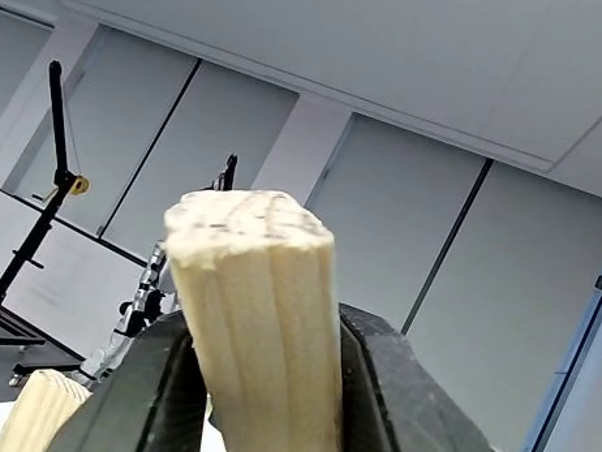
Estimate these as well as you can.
Q: distance between point (x=309, y=343) and point (x=370, y=354) (millimeters)? No need to be exact. Just the number.

13

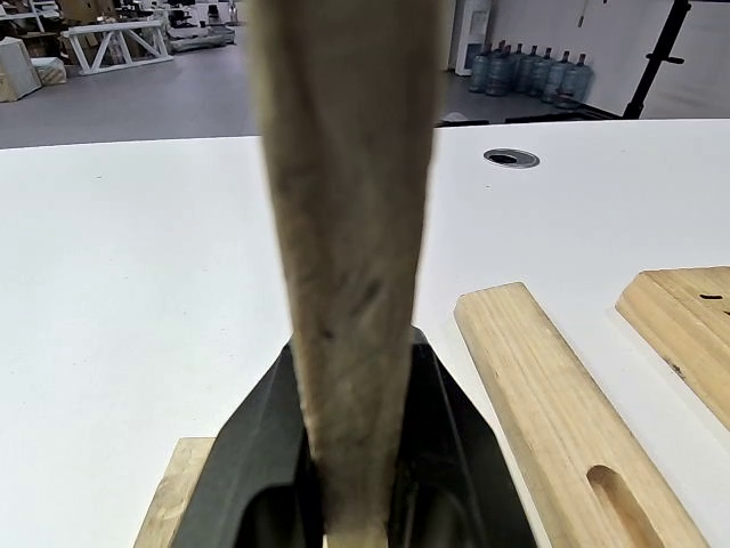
Q: distance between point (x=667, y=459) and point (x=149, y=356) (millimeters)? No need to be exact. Just the number.

214

